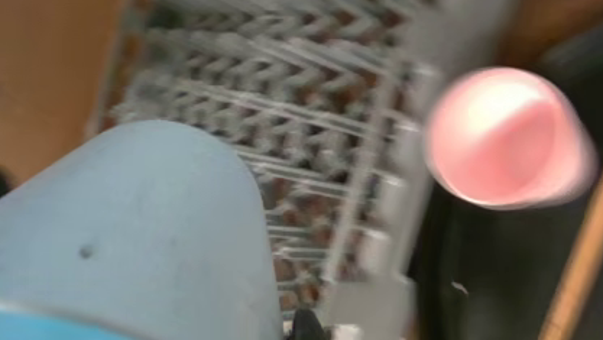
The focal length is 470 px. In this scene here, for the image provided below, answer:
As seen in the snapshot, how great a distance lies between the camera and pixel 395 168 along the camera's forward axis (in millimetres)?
332

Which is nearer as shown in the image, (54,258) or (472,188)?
(54,258)

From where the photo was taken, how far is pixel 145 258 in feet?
0.216

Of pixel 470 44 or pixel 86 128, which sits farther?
pixel 86 128

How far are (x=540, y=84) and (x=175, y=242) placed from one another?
0.238 metres

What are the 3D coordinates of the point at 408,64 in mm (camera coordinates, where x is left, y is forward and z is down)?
(-71, 316, -71)

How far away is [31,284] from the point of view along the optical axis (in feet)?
0.175

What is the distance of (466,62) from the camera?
344 mm

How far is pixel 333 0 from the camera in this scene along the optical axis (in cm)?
46.7

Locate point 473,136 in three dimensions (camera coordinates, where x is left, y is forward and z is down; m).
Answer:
(-0.100, 0.278, -0.020)

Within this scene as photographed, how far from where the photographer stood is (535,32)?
0.341m

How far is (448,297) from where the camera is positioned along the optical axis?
1.165ft

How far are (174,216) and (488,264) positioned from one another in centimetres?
30.8

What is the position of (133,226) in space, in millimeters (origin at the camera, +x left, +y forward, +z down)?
(26, 71, 9)

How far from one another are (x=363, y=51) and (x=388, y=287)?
21.0 cm

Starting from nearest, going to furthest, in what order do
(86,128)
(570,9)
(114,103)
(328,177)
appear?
(570,9)
(328,177)
(114,103)
(86,128)

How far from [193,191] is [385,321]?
30.3 cm

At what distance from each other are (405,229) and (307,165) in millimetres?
152

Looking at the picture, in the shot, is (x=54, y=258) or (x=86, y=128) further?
(x=86, y=128)

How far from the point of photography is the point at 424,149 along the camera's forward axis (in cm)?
33.8

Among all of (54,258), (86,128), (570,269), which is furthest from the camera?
(86,128)

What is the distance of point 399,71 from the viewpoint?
309 mm

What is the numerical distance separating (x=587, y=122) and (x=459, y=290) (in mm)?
144
